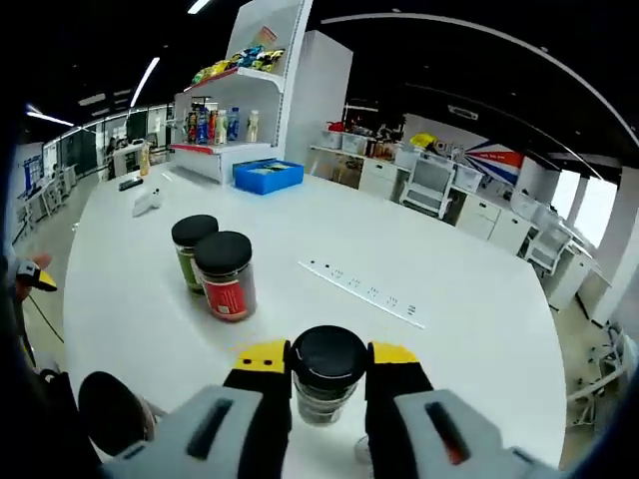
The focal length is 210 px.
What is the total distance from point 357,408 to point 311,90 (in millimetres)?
3092

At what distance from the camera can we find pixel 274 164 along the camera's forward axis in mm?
943

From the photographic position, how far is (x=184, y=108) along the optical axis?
408.4 cm

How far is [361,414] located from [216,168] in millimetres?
985

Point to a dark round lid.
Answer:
[111, 411]

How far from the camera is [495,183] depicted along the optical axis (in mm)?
4124

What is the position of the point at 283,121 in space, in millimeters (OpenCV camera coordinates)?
(-245, -624, 965)

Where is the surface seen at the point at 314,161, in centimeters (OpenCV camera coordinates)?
(-23.4, -117.1, 298.5)

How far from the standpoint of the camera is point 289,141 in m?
2.477

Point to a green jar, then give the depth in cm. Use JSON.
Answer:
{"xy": [190, 250], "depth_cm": 27.1}

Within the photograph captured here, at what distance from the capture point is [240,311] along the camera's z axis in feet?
0.927

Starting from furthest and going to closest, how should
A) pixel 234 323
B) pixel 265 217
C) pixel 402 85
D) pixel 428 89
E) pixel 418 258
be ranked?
pixel 402 85
pixel 428 89
pixel 265 217
pixel 418 258
pixel 234 323

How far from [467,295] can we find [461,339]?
5.85 inches

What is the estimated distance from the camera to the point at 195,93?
87.6 cm

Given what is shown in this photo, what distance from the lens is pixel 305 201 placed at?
76.9 centimetres

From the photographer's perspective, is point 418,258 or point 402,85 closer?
point 418,258

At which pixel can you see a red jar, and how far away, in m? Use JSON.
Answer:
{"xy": [228, 275], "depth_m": 0.243}

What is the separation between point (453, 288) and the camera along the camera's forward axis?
0.437m

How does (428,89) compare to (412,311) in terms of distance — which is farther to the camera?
(428,89)

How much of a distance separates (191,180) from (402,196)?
76.70 inches
